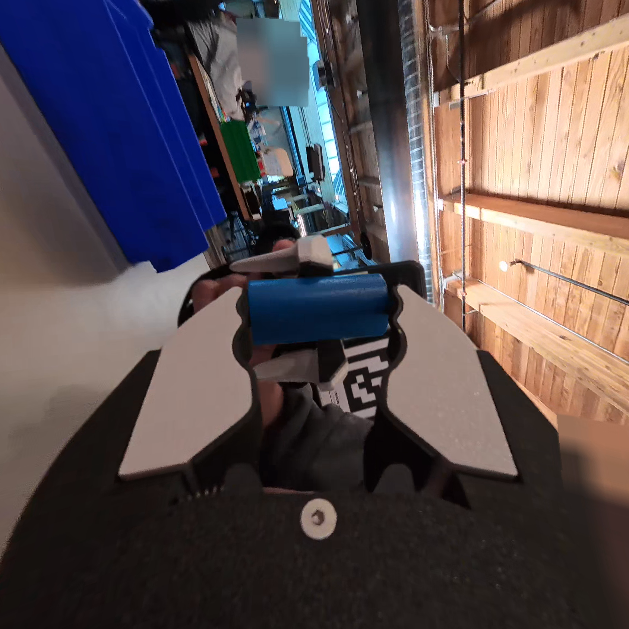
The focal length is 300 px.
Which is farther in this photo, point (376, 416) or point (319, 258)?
point (319, 258)

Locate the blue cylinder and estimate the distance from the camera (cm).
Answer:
(315, 309), 12.8 cm

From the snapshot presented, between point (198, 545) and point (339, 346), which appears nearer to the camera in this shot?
point (198, 545)

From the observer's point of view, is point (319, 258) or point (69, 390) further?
point (69, 390)

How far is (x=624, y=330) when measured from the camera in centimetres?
256.5

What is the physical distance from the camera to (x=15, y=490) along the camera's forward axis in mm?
184

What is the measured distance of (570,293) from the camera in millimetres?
2974

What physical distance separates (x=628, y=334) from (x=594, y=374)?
439 millimetres

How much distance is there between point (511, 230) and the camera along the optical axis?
345.4 centimetres

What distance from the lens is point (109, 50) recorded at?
10.82 inches

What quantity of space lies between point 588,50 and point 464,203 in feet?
5.230

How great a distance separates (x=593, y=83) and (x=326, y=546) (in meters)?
3.520

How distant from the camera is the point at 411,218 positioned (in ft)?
14.047

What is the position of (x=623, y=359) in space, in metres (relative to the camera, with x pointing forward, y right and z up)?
(2.654, 2.837, -0.398)

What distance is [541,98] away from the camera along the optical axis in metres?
2.611

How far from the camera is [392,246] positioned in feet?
15.314

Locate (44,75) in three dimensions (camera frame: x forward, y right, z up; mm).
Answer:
(284, -249, 223)

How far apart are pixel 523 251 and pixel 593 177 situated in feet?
3.490
